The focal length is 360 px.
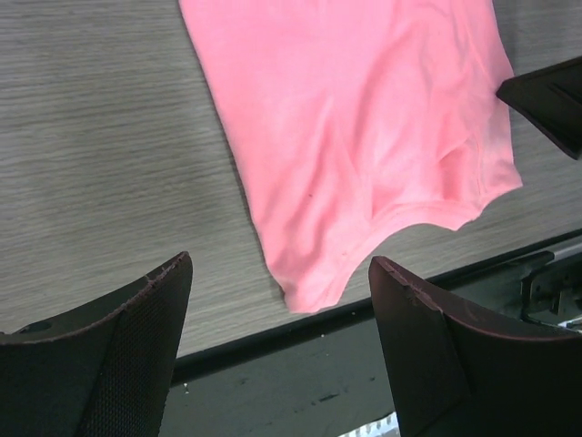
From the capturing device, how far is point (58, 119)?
0.187 metres

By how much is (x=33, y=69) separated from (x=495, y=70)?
0.995ft

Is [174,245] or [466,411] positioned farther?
[174,245]

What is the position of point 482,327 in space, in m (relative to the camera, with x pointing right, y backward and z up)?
(0.040, -0.074, -0.022)

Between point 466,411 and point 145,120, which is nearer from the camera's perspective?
point 466,411

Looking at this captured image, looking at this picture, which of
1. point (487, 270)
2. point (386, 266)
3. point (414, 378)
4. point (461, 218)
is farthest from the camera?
point (487, 270)

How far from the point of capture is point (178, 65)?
0.199m

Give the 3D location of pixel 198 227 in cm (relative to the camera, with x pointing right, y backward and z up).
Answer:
(-5.9, -22.6, -0.4)

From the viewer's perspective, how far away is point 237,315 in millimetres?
251

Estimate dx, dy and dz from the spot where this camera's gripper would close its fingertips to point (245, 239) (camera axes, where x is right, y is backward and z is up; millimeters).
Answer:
(-27, -90, 5)

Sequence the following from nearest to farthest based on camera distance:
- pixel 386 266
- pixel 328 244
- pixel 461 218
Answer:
pixel 386 266
pixel 328 244
pixel 461 218

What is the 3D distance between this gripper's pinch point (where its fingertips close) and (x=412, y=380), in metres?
0.067

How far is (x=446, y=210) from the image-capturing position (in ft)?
0.920

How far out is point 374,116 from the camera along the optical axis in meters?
0.246

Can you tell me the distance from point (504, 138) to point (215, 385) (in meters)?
0.293

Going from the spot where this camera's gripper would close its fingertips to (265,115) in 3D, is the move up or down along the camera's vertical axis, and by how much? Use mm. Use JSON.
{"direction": "up", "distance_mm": 83}

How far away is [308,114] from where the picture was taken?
0.754 ft

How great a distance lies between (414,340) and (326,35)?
0.633 ft

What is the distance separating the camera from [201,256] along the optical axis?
0.231 m

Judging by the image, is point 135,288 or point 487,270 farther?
point 487,270

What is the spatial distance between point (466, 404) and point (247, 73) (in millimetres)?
197

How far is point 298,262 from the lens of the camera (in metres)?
0.241

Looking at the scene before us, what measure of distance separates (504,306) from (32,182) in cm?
39.1

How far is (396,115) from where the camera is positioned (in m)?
0.252

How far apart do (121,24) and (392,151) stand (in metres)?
0.185

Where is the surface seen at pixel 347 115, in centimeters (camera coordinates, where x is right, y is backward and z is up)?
(3.8, -24.0, 7.1)

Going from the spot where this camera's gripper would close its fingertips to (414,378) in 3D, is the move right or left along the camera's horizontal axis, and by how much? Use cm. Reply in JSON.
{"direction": "right", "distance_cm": 3.8}
